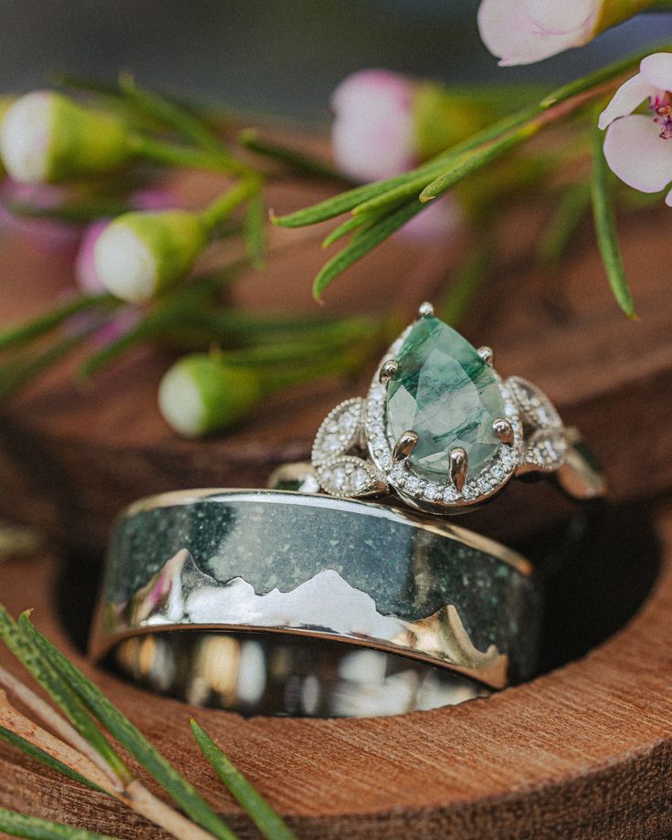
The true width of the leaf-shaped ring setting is 13 millimeters.
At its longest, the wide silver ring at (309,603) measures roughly 23 millimeters.
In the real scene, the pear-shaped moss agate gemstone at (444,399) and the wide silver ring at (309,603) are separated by 12 millimeters, point to point.
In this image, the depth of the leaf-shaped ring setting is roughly 70 millimeters.
